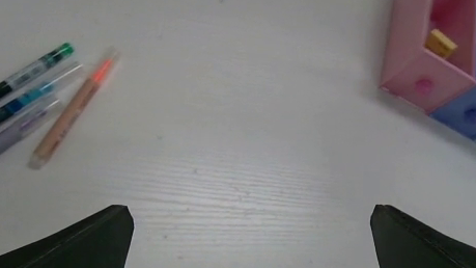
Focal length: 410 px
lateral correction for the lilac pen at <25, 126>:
Left
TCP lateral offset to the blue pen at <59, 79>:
15.9 centimeters to the left
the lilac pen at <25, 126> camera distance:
30.0 centimeters
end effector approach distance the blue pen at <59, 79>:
17.8 centimeters
